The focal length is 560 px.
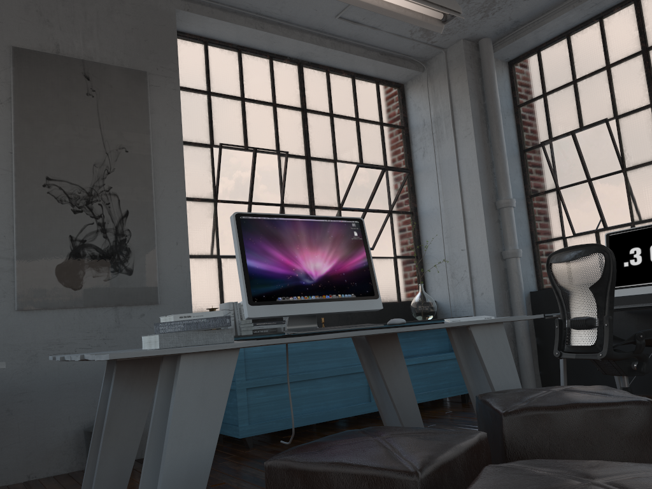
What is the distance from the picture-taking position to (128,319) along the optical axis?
368 centimetres

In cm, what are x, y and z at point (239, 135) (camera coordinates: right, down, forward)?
(-72, -104, 472)

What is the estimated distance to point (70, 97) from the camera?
12.0 feet

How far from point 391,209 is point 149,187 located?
97.4 inches

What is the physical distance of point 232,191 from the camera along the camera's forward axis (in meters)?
4.57

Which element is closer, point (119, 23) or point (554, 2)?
point (119, 23)

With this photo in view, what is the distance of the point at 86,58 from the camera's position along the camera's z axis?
3.77m

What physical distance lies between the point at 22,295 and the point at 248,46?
278cm

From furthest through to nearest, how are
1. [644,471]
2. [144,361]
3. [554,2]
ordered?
[554,2] > [144,361] > [644,471]

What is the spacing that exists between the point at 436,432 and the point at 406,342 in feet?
10.3

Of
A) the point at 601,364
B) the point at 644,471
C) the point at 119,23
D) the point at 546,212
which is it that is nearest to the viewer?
the point at 644,471

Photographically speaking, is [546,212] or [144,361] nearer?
[144,361]

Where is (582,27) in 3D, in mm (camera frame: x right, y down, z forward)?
(2240, -2038, 4934)

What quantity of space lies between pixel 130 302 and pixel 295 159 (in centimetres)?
203

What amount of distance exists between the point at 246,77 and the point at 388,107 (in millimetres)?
1590

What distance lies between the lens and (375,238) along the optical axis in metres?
5.69

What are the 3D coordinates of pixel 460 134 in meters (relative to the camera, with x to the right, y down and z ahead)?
(1.25, -1.17, 5.25)

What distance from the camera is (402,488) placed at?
47.8 inches

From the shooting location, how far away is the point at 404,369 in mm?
3323

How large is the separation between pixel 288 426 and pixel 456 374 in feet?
5.40

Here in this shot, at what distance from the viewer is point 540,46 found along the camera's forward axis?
5267 millimetres

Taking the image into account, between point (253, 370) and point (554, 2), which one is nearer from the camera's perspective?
point (253, 370)

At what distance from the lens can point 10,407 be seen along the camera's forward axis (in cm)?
323
